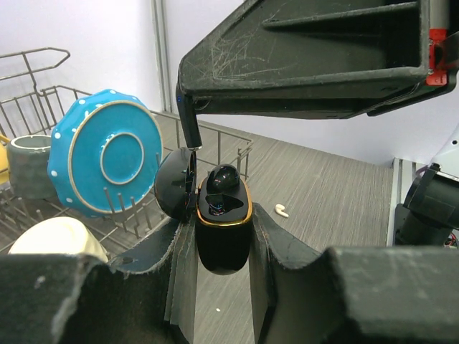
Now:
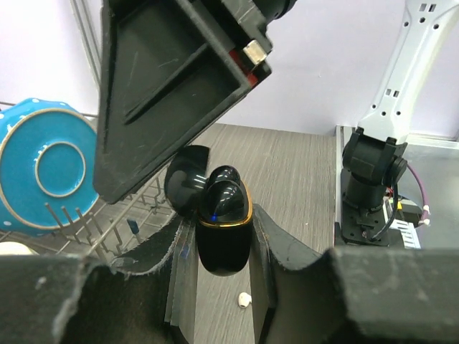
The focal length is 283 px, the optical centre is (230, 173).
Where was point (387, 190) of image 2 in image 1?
[450, 235]
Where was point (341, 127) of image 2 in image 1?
[400, 160]
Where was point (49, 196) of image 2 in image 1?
[108, 182]
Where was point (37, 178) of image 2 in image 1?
[101, 164]
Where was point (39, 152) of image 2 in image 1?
[107, 140]
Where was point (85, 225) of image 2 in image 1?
[135, 214]
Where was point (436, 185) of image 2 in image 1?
out of view
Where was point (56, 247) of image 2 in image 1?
[104, 231]
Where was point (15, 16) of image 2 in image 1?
[104, 18]
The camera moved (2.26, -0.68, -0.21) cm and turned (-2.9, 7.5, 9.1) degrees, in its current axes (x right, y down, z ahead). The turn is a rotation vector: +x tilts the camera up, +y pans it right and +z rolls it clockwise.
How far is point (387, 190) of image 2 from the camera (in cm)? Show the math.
Match in image 1: (450, 235)
Lens distortion: small
With the camera's turn undone = (450, 235) rotated by (2.9, -7.5, -9.1) degrees = (400, 186)
Shift in x = 400 − 387 = 13 px
Pixels from centre = 400 − 230 = 170 px
Depth = (focal length × move right − pixels from centre × move ahead) / shift = (283 × 2.26 − 170 × (-0.21)) / 13 = (639.58 − (-35.7)) / 13 = 675.28 / 13 = 51.9 cm
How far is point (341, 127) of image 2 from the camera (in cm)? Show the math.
Match in image 1: (400, 160)
Lens distortion: small
With the camera's turn undone = (400, 160) rotated by (2.9, -7.5, -9.1) degrees = (349, 125)
Shift in x = 349 − 341 = 8 px, too small to triangulate
Depth by eye ≈ 76.1 cm
